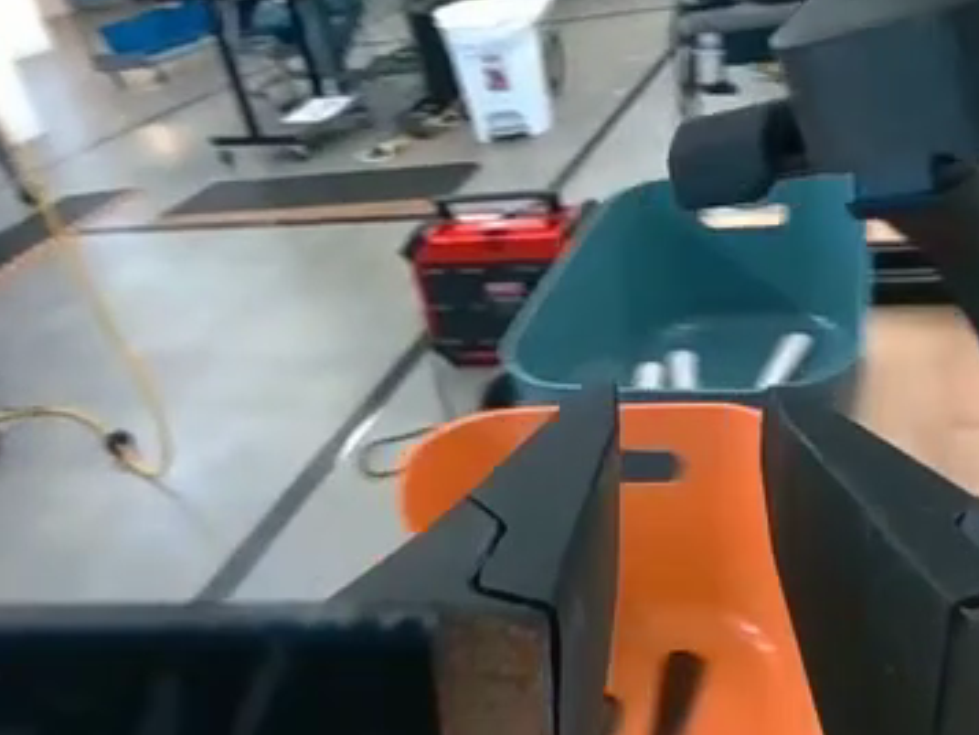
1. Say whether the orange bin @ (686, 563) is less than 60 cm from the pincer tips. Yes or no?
Yes.
